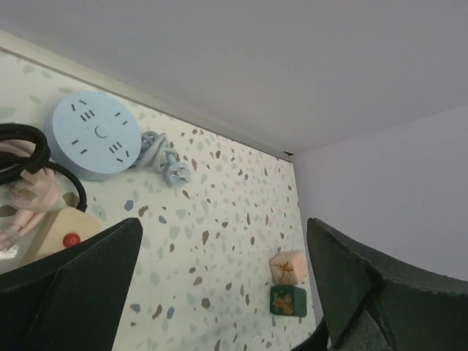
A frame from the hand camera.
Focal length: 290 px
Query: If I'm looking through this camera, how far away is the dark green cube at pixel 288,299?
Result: 56.2 cm
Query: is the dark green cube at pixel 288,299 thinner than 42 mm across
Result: no
